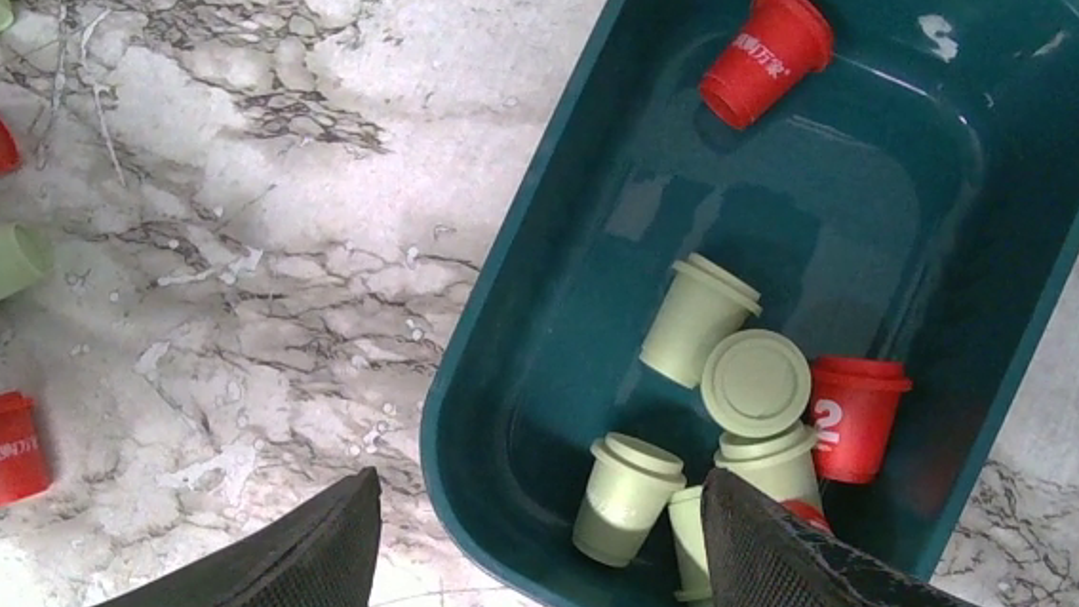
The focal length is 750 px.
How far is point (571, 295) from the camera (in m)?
0.298
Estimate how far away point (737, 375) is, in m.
0.251
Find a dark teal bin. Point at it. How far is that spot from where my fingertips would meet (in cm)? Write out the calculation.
Where the fingertips would meet: pixel (523, 494), depth ≈ 14.9 cm
Dark teal bin: pixel (904, 208), depth ≈ 29.0 cm
Ahead = object depth − fingertip depth = 29.0 − 14.9 = 14.1 cm
Right of the fingertips ≈ 14.3 cm
Down from the fingertips ≈ -9.4 cm
Total distance = √(ahead² + right² + down²) = √(14.1² + 14.3² + (-9.4)²) = 22.2 cm
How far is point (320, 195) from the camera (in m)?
0.311
